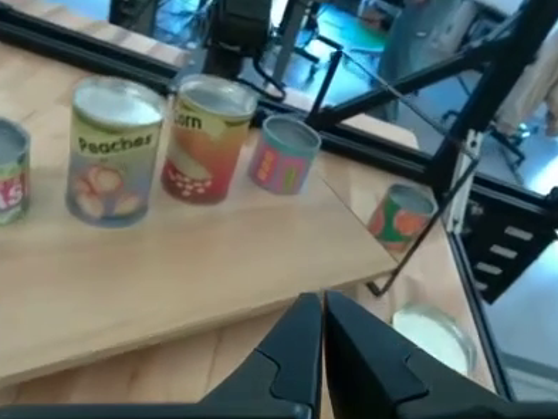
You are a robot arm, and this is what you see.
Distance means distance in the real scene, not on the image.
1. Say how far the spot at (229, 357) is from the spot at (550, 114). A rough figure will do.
3.85 m
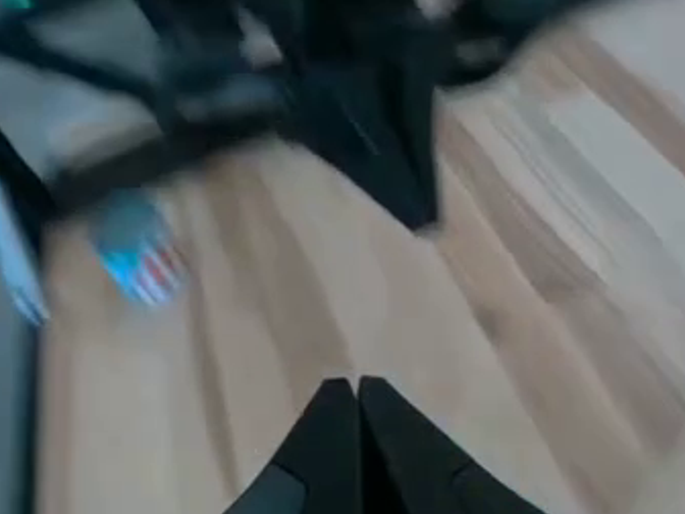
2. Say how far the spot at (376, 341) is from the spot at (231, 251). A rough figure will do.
0.16 m
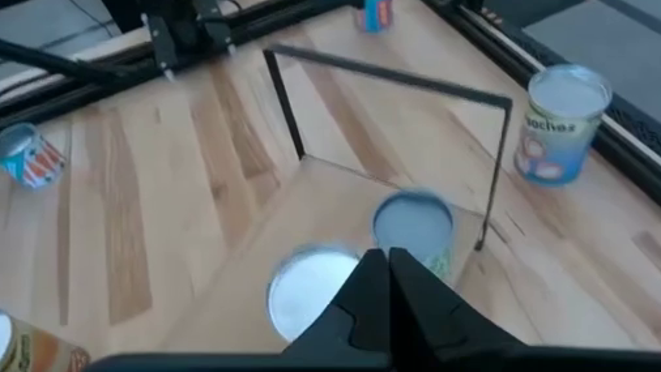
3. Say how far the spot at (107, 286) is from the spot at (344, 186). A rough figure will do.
0.28 m
